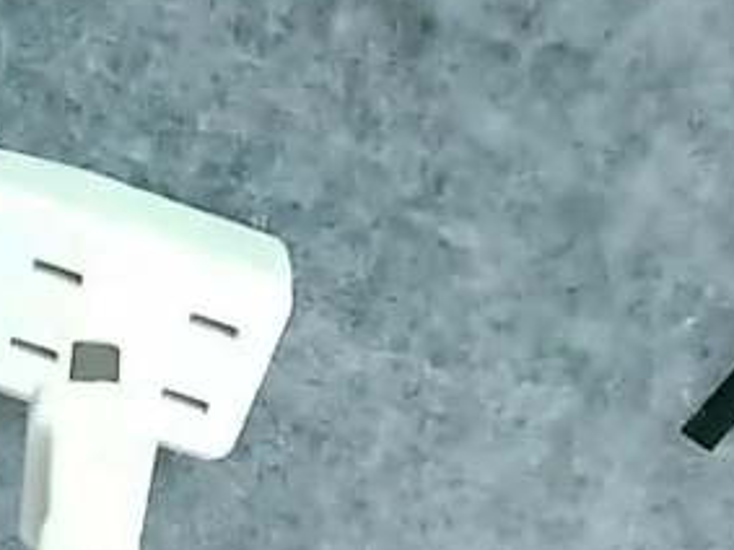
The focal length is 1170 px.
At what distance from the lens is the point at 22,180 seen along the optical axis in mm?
162

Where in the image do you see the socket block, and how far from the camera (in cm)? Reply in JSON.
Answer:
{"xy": [99, 304], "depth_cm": 16.3}

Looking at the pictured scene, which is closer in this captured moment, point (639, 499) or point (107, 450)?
point (107, 450)

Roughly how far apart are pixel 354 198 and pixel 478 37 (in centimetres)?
2.9

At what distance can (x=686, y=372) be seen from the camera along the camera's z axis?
0.653 ft

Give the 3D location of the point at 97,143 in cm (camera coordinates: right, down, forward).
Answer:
(-4.2, -2.1, 18.4)

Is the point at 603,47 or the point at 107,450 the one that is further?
the point at 603,47

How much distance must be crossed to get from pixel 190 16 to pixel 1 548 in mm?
96

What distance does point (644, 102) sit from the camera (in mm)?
182

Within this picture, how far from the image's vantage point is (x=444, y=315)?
190mm

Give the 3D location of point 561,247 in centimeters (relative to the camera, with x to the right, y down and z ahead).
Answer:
(2.9, -0.4, 18.8)

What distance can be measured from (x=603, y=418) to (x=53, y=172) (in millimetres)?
98

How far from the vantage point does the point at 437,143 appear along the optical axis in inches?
7.12

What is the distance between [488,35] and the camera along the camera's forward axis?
0.18m

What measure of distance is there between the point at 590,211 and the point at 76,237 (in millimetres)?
78

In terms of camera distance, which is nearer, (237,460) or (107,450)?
(107,450)

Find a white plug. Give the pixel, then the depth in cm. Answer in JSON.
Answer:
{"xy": [84, 491], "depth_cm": 13.0}

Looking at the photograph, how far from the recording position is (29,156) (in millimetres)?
170

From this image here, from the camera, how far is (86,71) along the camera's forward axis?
0.18m
